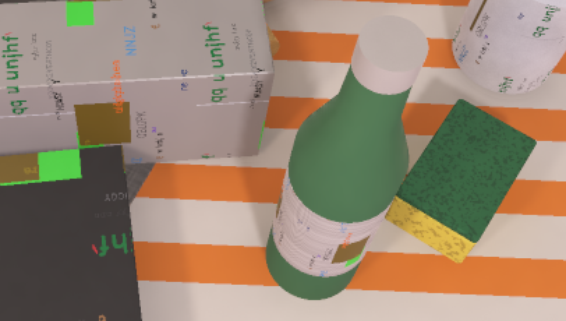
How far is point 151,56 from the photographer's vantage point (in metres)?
0.522

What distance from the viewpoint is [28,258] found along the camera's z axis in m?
0.525

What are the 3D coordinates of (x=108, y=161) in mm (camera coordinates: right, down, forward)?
(-113, 0, 565)

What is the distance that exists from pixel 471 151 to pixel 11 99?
11.62 inches

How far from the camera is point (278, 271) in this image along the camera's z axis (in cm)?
55.9

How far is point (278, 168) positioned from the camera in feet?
2.016

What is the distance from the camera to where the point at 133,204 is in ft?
1.926

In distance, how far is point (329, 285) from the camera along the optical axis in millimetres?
550

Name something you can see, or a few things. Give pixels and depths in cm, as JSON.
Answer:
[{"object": "bottle", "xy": [346, 165], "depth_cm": 43.6}, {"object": "sponge", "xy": [460, 180], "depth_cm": 58.1}]

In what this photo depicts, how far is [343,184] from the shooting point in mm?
444

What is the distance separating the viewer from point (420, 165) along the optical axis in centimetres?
58.3

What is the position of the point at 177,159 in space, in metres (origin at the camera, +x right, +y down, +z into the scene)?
(-0.072, -0.001, 0.602)
